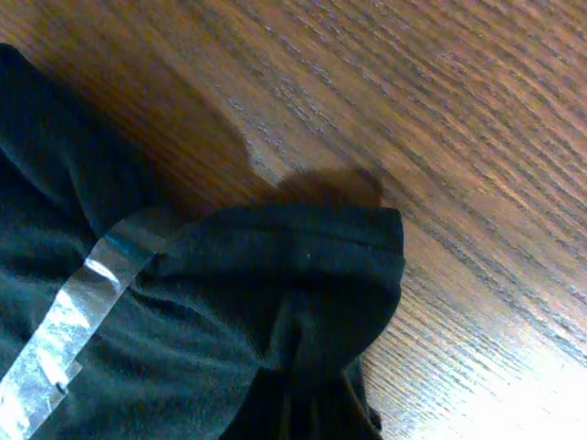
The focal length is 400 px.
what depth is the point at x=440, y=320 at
Maybe 0.104 m.
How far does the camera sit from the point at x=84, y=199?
Roughly 0.108 m.
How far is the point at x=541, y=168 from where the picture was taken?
Looks like 0.087 m.
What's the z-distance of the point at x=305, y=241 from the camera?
It's roughly 0.097 m from the lens.
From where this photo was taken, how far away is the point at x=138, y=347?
About 0.113 m.
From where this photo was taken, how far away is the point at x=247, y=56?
0.104 m or so.
